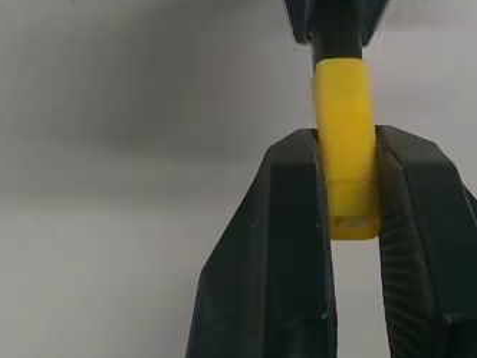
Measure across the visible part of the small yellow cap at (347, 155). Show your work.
Actual size ≈ 3.2 cm
Edges: (340, 57), (354, 239)
Apparent size = √((354 − 340)² + (239 − 57)²) = 183 px
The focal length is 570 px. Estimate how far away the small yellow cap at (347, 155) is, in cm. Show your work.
Depth = focal length × actual size / apparent size = 570 × 3.2 / 183 = 10.0 cm
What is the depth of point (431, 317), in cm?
6.0
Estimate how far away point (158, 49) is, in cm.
16.5
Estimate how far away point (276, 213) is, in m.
0.071
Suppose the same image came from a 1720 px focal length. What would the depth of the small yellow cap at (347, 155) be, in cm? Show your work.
Depth = focal length × actual size / apparent size = 1720 × 3.2 / 183 = 30.1 cm
